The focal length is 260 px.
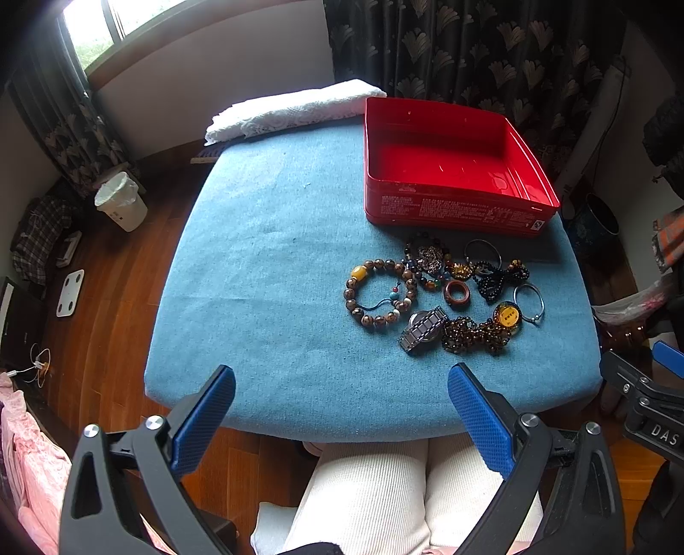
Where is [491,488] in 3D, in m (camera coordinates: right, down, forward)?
(0.161, 0.213, 0.184)

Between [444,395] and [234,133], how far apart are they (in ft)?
1.737

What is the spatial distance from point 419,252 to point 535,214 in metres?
0.163

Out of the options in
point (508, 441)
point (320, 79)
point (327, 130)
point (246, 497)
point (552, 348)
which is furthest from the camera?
point (320, 79)

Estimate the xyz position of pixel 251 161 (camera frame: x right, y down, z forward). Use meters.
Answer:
(-0.150, -0.214, 0.381)

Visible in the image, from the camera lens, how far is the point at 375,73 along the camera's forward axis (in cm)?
70.5

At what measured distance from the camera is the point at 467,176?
339mm

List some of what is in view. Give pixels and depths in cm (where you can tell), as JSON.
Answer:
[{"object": "red tin box", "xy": [453, 171], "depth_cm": 34.4}, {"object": "white wastebasket", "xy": [120, 201]}, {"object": "brown bead bracelet", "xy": [378, 295]}, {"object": "watch", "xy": [423, 329], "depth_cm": 23.3}, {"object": "reddish ring", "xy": [456, 293]}, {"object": "folded white towel", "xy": [291, 109], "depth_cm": 38.7}]

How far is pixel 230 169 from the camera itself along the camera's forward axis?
37.7 cm

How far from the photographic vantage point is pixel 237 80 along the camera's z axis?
762mm

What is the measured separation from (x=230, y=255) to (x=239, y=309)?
0.255 feet

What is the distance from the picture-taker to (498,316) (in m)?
0.238

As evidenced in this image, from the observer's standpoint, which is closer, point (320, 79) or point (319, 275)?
point (319, 275)

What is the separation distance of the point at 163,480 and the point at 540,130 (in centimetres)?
146.5

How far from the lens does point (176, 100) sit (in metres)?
0.833

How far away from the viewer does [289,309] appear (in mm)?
264

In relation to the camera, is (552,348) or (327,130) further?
(327,130)

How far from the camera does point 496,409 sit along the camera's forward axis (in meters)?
0.071
